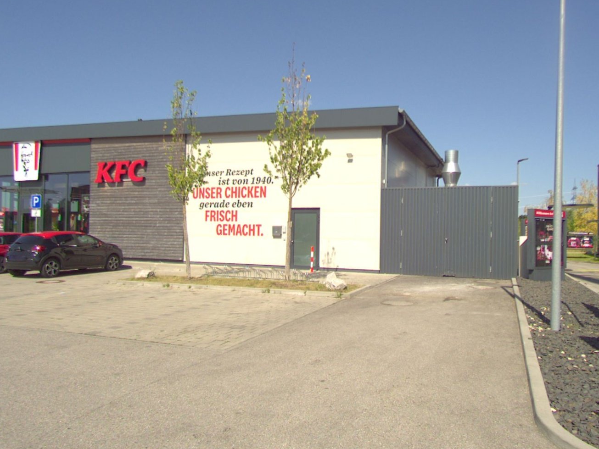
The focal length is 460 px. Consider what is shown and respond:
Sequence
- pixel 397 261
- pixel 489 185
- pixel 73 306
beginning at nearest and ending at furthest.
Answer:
pixel 73 306 < pixel 489 185 < pixel 397 261

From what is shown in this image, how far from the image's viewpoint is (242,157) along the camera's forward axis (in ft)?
61.4

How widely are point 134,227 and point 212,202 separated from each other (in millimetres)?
4124

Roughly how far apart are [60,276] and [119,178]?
625 cm

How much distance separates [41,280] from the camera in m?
14.8

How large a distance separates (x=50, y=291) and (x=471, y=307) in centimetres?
1022

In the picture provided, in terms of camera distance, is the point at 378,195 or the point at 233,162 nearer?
the point at 378,195

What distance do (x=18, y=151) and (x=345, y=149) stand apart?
17.5m

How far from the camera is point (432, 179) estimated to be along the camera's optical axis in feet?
91.1

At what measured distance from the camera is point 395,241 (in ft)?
52.6

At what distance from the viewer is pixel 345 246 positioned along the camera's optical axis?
16.8 meters

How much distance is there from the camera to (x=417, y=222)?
620 inches

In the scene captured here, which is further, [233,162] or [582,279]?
[233,162]

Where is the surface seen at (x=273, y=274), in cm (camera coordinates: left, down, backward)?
(88, 168, -1603)

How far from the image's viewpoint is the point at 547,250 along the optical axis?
14.2m

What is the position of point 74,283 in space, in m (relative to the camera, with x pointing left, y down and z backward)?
(6.61, 1.70, -13.81)

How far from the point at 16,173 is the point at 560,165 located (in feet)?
82.5

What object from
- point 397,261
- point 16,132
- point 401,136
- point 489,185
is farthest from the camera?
point 16,132

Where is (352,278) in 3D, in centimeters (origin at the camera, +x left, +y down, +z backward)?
(-171, 169, -1457)

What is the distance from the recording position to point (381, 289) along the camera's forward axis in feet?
39.1

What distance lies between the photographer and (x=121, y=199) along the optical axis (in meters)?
21.1

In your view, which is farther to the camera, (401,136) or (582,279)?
(401,136)

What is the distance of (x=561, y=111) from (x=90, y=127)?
804 inches
